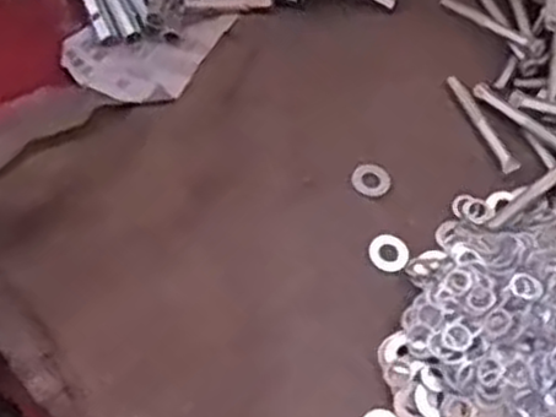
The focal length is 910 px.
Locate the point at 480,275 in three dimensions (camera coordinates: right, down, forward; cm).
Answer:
(8.1, 2.7, 35.9)

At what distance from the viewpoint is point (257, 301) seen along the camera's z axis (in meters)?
0.367

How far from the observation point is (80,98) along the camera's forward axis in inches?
16.70

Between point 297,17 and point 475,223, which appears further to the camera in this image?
point 297,17

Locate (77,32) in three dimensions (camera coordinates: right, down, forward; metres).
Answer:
(-0.097, -0.086, 0.453)

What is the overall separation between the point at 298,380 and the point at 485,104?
15.6 centimetres

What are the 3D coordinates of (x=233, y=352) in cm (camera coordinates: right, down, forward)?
(-1.7, 5.6, 35.6)

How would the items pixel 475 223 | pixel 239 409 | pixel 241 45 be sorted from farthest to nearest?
1. pixel 241 45
2. pixel 475 223
3. pixel 239 409

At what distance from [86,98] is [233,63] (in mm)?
69

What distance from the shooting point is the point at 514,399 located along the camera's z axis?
334mm

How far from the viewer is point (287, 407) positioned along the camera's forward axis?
0.346 meters

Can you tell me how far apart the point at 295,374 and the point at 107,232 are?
0.094 metres

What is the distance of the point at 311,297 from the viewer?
36.7cm

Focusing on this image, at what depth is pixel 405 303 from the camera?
0.366 metres

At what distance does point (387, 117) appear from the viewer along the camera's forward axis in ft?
1.357

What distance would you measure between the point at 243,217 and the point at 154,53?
110 mm

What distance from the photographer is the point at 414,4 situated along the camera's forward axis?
44.8cm

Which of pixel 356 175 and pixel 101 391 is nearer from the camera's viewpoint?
pixel 101 391

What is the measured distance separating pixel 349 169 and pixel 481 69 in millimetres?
87

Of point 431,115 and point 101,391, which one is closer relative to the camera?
point 101,391

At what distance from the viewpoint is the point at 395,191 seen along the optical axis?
1.293 feet

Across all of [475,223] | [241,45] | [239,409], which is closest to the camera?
[239,409]

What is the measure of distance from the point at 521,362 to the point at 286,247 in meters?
0.106
